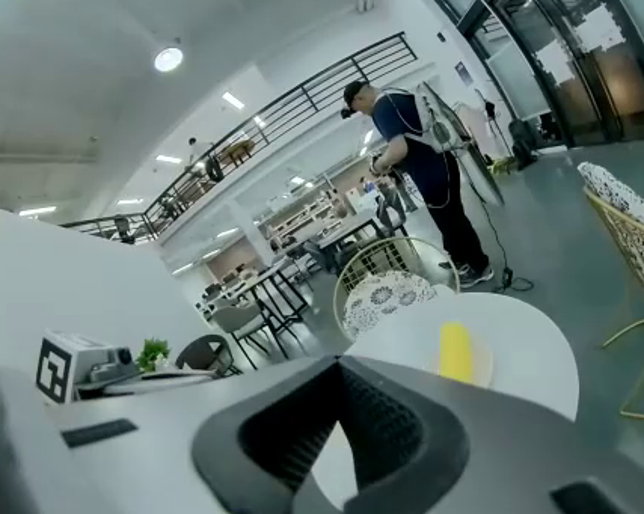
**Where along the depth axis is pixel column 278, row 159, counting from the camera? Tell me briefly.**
Around 4.63 m.

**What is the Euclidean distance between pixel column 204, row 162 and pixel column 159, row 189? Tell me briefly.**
The distance is about 1.60 m.

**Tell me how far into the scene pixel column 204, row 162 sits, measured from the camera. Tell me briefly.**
Estimated at 4.89 m.

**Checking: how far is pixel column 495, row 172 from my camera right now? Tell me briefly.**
Looks like 3.06 m.

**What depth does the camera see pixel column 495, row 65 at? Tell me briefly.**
Roughly 2.42 m from the viewpoint.

